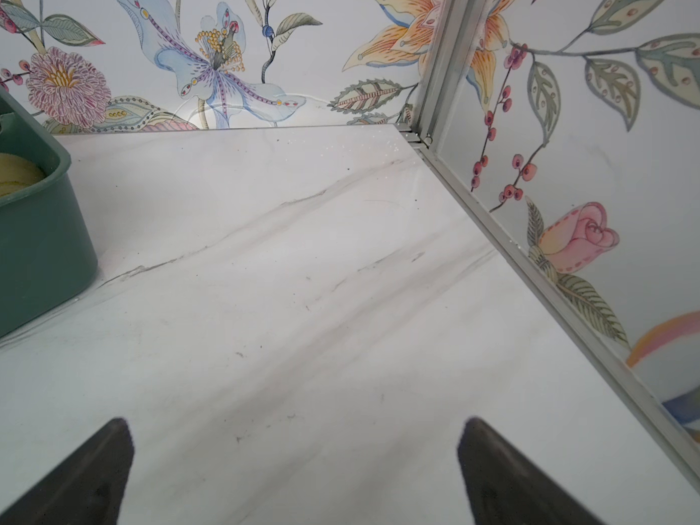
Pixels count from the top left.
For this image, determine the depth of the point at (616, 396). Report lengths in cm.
23.0
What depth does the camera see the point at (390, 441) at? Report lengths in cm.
18.5
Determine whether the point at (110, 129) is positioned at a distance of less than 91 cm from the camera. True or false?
True
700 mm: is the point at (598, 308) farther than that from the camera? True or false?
False
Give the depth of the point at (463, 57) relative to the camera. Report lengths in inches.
17.0
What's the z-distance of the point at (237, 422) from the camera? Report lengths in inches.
6.9
